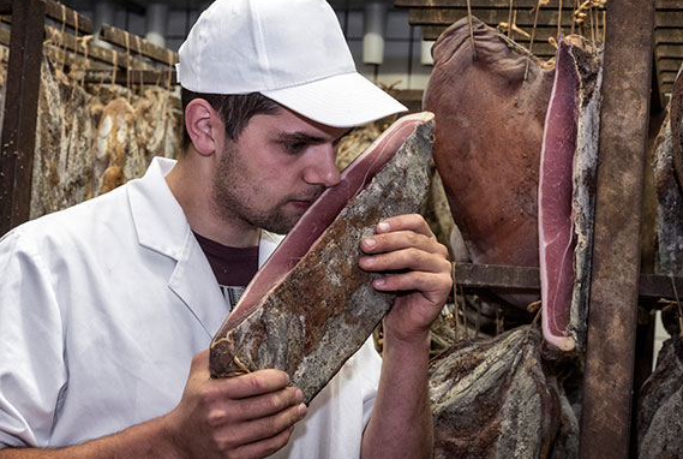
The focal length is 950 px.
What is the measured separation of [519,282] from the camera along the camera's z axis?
9.58ft

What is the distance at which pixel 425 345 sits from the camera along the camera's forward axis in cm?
222

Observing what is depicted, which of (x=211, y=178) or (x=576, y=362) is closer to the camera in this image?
(x=211, y=178)

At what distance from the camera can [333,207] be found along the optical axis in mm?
2131

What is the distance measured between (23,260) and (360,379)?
909mm

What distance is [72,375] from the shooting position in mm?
1994

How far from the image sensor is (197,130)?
7.12 ft

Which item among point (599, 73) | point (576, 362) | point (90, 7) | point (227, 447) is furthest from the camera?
point (90, 7)

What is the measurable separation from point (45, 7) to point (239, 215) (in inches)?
76.0

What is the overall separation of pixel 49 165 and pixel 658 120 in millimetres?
2868

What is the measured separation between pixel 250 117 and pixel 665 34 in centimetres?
267

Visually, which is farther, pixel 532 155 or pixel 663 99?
pixel 663 99

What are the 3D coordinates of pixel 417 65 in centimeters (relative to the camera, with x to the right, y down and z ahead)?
(75, -163, 944)

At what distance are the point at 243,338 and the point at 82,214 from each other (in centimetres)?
68

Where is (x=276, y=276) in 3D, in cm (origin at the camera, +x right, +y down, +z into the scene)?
(-14, 10, 201)

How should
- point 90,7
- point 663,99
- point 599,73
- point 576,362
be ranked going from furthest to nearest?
1. point 90,7
2. point 663,99
3. point 576,362
4. point 599,73

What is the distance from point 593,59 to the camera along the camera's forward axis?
283 centimetres

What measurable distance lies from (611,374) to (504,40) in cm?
129

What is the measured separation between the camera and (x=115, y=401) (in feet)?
6.60

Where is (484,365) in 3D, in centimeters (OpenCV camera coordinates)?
(47, 45, 313)

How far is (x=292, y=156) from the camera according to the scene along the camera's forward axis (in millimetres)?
2062

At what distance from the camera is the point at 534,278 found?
2.91 metres

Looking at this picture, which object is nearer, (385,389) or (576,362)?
(385,389)
